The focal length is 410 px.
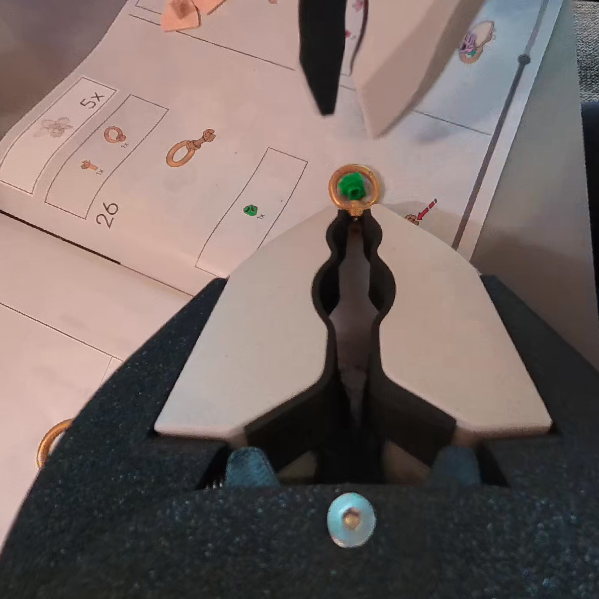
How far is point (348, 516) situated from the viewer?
0.187ft

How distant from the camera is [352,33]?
15.6cm

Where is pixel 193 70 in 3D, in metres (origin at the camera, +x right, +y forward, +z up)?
(-0.043, 0.164, 0.097)

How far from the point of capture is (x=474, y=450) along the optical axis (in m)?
0.063

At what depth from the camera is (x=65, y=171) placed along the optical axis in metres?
0.165

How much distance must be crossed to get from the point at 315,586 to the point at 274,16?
0.191 meters

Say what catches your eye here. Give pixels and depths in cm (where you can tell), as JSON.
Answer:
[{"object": "open instruction booklet", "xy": [193, 132], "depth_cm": 16.0}, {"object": "gold ring", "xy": [355, 185]}]

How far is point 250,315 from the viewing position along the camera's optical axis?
89 millimetres

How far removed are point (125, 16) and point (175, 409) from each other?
0.183m

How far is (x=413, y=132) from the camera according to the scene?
0.144m

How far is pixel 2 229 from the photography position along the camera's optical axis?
0.549 ft

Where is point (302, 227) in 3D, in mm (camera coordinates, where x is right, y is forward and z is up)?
(2, 113, 22)

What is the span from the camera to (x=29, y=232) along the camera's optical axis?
16.6cm
